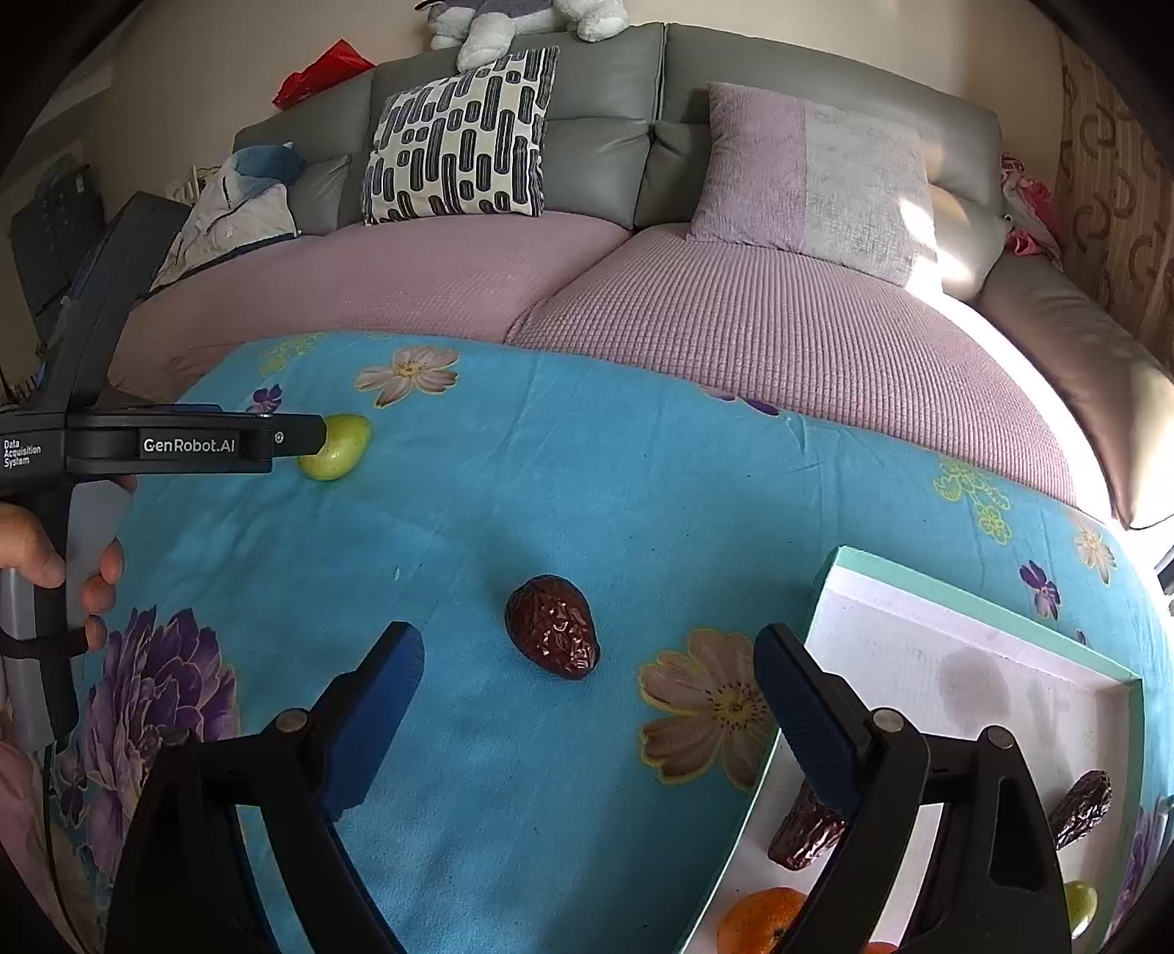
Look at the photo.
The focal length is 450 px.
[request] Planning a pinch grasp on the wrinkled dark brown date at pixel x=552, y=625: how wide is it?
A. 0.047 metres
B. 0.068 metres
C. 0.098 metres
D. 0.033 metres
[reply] D. 0.033 metres
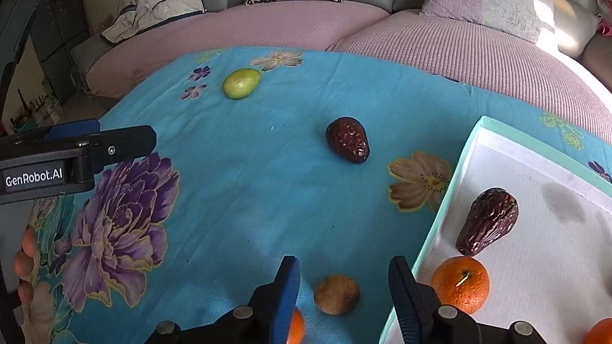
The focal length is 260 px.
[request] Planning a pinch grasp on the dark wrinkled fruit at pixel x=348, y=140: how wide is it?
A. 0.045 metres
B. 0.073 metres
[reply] A. 0.045 metres
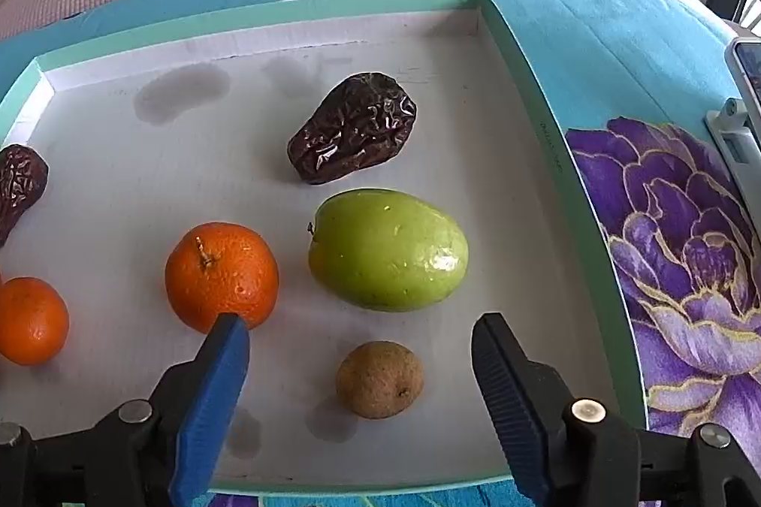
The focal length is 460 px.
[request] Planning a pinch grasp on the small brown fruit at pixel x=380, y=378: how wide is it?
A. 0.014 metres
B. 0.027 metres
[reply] B. 0.027 metres
